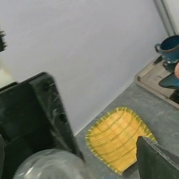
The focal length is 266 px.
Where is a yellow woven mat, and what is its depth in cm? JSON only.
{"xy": [119, 135], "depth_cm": 77.5}
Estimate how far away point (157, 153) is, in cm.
11.4
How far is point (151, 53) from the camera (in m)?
1.00
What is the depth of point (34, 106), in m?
0.26
